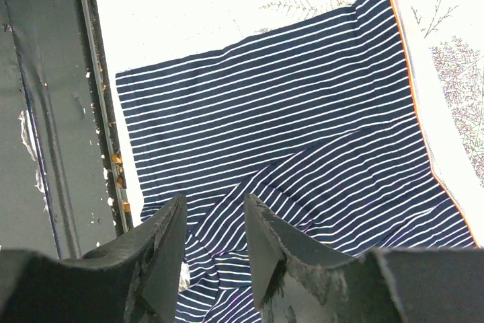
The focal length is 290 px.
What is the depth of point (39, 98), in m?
0.26
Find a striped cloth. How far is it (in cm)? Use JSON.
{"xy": [273, 118], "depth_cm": 24.0}
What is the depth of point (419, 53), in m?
0.23
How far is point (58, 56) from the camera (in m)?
0.25
